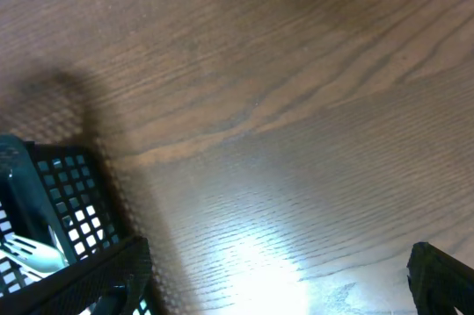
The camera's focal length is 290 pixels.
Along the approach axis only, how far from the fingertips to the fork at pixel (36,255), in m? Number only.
0.144
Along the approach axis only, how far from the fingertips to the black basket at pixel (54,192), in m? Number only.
0.125
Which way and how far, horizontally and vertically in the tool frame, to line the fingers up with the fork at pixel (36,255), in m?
0.244 left and 0.138 down
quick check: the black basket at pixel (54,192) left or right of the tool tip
left
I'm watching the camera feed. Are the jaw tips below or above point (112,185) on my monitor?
below
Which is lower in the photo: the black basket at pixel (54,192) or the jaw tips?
the jaw tips
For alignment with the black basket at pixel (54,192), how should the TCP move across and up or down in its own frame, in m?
0.183 left and 0.052 down
